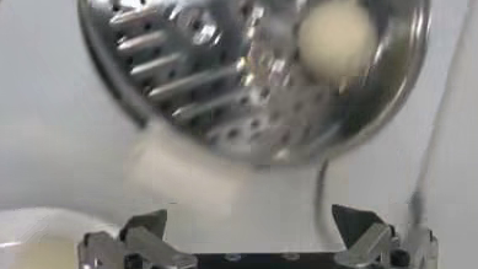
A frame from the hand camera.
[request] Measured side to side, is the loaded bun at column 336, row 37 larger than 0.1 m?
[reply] no
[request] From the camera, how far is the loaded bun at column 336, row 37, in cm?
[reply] 36.0 cm
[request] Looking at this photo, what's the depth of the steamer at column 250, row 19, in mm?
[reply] 378 mm
